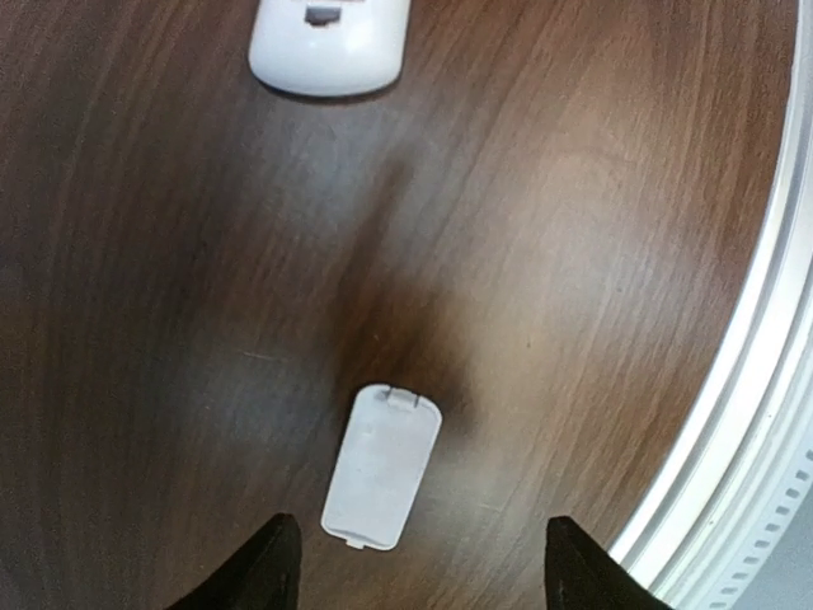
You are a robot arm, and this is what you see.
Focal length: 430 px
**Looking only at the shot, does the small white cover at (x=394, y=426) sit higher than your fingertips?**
Yes.

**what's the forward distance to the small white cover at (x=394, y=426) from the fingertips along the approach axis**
Around 0.042 meters to go.

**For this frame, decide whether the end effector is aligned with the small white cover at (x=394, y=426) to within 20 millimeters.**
Yes

